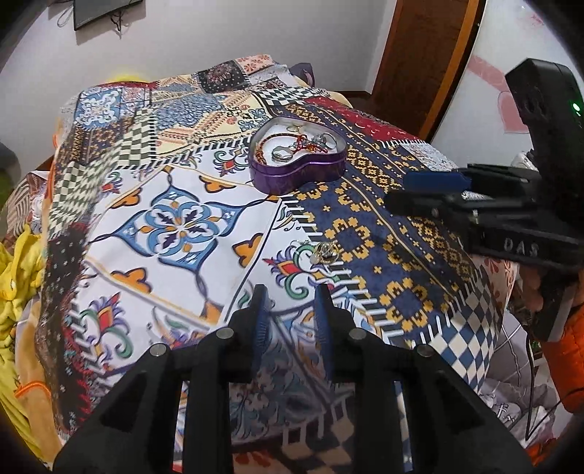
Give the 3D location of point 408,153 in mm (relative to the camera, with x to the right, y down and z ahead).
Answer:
(157, -110, 261)

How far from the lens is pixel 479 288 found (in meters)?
0.15

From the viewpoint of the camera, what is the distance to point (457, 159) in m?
0.89

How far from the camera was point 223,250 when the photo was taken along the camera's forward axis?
0.16 m

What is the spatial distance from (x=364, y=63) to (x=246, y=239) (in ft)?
7.32

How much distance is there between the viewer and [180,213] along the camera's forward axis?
18.4cm

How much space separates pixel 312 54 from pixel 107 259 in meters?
1.84

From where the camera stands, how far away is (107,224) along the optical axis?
140 millimetres

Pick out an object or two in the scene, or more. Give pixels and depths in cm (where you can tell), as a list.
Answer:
- purple heart-shaped tin (298,160): 19.2 cm
- wooden door (427,55)
- bedspread (175,226): 17.2 cm

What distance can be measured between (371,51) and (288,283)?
7.456 feet

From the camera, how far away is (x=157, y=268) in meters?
0.13

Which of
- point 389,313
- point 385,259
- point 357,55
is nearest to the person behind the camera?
point 389,313

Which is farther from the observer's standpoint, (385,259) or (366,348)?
(385,259)

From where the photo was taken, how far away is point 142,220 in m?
0.16

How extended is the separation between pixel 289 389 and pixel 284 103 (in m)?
0.38

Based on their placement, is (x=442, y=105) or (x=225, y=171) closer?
(x=225, y=171)

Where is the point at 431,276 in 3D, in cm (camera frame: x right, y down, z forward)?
(11.7, 3.5, 16.0)

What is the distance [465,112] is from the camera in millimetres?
731
